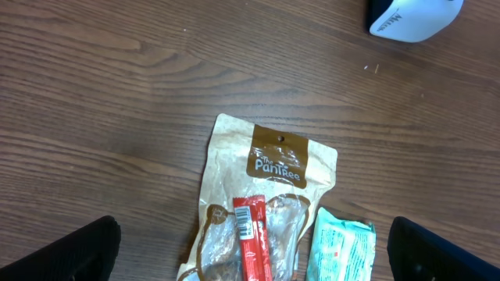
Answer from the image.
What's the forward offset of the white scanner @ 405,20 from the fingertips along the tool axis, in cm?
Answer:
Approx. 26.5 cm.
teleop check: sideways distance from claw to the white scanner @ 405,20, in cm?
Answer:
Best guess: 18.5 cm right.
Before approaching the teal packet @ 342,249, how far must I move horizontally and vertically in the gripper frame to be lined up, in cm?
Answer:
It's 10.4 cm right and 16.5 cm down in the gripper's frame.
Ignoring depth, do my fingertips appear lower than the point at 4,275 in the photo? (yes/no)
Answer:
No.
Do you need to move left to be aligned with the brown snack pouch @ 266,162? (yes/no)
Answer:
no
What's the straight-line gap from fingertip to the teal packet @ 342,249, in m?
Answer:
About 0.237 m from the teal packet @ 342,249.
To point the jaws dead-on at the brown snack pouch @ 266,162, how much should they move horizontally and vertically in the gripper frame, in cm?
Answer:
You'd move 1.7 cm right and 6.8 cm down.
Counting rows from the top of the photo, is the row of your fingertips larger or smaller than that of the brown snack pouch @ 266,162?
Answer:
The row number is larger for the fingertips.
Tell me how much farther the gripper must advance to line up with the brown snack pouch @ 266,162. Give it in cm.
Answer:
Around 16.4 cm to go.
